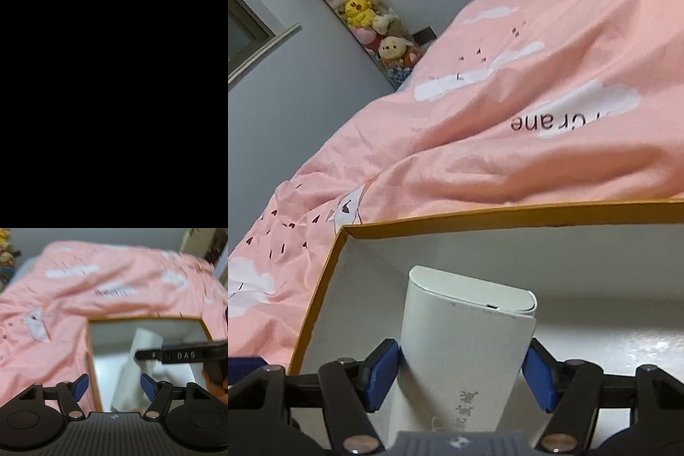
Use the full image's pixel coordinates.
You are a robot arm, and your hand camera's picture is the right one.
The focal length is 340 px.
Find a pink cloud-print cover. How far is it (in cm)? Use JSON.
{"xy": [557, 143], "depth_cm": 26.9}
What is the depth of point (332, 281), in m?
0.205
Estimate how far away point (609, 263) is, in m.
0.167
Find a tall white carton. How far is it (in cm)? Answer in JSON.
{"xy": [467, 332], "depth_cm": 10.9}
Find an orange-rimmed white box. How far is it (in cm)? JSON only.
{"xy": [557, 215], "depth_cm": 14.4}
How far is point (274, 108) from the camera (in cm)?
119.1
